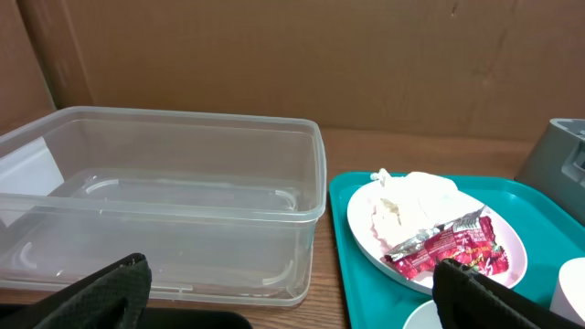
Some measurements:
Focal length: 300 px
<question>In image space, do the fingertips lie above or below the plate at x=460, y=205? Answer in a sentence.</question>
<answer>In the shot, the fingertips are below the plate at x=460, y=205.</answer>
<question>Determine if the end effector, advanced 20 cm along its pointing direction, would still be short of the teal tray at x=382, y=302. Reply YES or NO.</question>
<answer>NO.</answer>
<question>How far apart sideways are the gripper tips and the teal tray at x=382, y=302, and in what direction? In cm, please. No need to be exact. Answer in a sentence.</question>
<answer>The TCP must translate sideways to align with the teal tray at x=382, y=302, by 8 cm right.</answer>
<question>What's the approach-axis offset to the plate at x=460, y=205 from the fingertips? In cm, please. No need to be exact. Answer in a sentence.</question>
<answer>In the gripper's forward direction, the gap from the tips to the plate at x=460, y=205 measures 25 cm.</answer>
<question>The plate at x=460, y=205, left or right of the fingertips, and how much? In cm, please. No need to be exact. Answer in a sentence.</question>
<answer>Lining my fingers up with the plate at x=460, y=205 takes a sideways move of 21 cm right.</answer>
